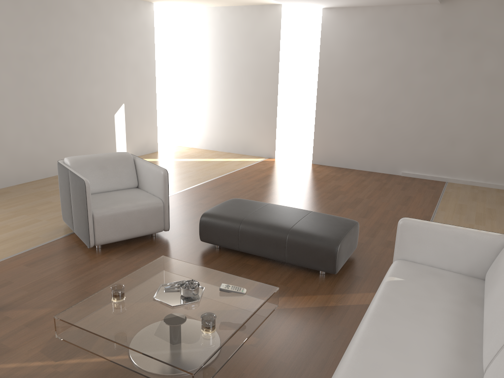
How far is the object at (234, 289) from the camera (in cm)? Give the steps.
Edge pixels: (220, 286), (246, 292)
Physical span ≈ 16.0 cm
Span in pixels = sqrt((246 - 220)^2 + (292 - 286)^2) = 27 px
Focal length ≈ 440 px
Distance from the camera = focal length * physical span / span in pixels = 440 * 16.0 / 27 = 260.7 cm
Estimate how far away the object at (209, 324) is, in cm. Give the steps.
Edge pixels: (208, 312), (208, 333)
Physical span ≈ 10.9 cm
Span in pixels = 333 - 312 = 21 px
Distance from the camera = focal length * physical span / span in pixels = 440 * 10.9 / 21 = 228.4 cm
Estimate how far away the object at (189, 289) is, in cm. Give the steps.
Edge pixels: (179, 287), (199, 287)
Physical span ≈ 11.6 cm
Span in pixels = 199 - 179 = 20 px
Distance from the camera = focal length * physical span / span in pixels = 440 * 11.6 / 20 = 255.2 cm
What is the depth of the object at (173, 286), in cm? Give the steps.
Edge pixels: (165, 285), (185, 281)
Physical span ≈ 12.3 cm
Span in pixels = sqrt((185 - 165)^2 + (285 - 281)^2) = 20 px
Distance from the camera = focal length * physical span / span in pixels = 440 * 12.3 / 20 = 270.6 cm
